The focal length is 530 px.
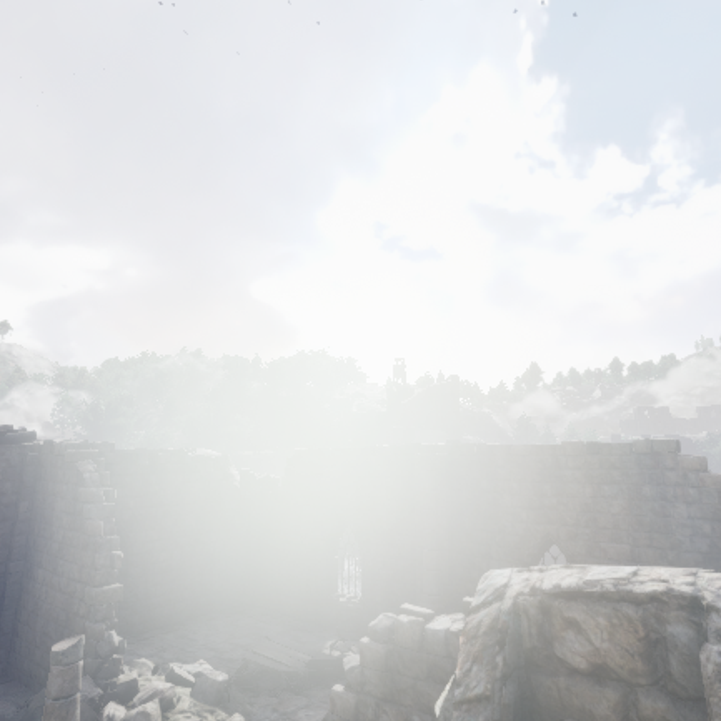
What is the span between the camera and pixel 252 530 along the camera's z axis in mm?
24358

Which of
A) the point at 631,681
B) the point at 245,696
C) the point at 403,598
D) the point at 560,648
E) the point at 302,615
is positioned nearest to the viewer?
the point at 631,681

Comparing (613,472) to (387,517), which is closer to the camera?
(613,472)

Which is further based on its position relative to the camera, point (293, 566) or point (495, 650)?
point (293, 566)

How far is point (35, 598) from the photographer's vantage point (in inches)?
639

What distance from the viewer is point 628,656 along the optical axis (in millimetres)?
2283

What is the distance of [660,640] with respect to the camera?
7.28 ft

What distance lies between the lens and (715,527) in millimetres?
13919

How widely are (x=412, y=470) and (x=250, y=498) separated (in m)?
8.89

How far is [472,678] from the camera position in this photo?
8.26 ft

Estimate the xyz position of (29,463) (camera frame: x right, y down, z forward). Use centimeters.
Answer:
(-1083, 345, 1776)

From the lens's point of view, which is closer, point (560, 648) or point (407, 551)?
point (560, 648)

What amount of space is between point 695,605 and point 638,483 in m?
14.8

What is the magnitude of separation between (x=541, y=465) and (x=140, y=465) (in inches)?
586

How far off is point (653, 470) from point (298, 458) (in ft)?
46.0

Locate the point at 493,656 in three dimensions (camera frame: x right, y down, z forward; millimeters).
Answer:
(606, 1351, 2441)

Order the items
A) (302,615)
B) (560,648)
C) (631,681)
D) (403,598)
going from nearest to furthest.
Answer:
(631,681)
(560,648)
(403,598)
(302,615)

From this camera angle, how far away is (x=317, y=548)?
22272 mm

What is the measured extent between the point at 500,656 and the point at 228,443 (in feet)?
262

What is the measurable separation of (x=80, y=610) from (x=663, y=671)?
16.0 metres

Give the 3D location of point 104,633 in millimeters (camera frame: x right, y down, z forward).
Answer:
(-6524, 7015, 13924)

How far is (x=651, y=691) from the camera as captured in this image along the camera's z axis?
7.27 ft

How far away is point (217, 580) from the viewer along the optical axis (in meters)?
23.1
